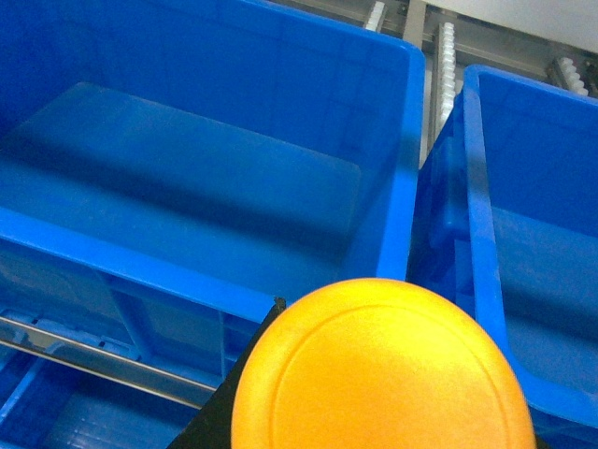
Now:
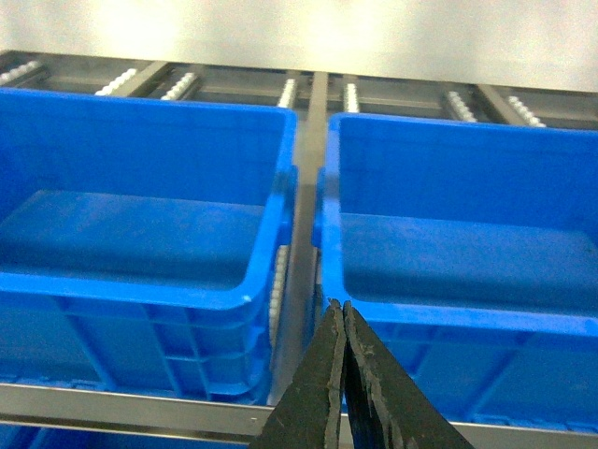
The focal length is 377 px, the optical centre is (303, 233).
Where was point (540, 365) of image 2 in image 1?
out of view
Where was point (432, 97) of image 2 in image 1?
[538, 60]
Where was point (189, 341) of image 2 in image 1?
hidden
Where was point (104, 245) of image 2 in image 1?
[149, 168]
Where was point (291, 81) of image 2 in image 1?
[381, 5]
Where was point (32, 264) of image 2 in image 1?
[65, 174]
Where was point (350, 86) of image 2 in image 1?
[448, 26]
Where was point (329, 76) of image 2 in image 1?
[426, 8]
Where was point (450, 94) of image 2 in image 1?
[564, 60]
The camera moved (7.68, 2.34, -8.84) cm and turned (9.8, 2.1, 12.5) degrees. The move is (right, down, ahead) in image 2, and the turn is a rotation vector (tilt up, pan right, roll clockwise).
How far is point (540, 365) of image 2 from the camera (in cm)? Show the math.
In image 1: out of view, so can't triangulate
Depth by eye ≈ 27.6 cm
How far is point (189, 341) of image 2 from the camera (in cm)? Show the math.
In image 1: hidden, so can't triangulate
Depth by eye ≈ 28.3 cm
